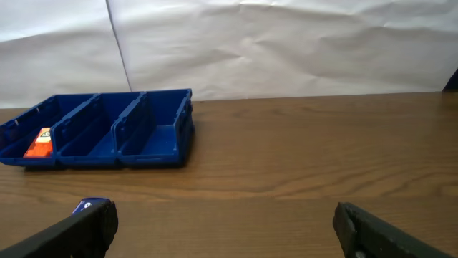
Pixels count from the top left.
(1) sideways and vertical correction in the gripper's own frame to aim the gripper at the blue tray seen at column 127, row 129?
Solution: 16.9 cm to the left; 10.5 cm down.
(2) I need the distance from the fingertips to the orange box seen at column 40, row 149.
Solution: ~42.8 cm.
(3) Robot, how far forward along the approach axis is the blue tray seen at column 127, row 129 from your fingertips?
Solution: ~26.1 cm.
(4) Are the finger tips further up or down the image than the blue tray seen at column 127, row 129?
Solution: Down.
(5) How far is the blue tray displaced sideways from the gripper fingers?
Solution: 16.9 cm to the left.
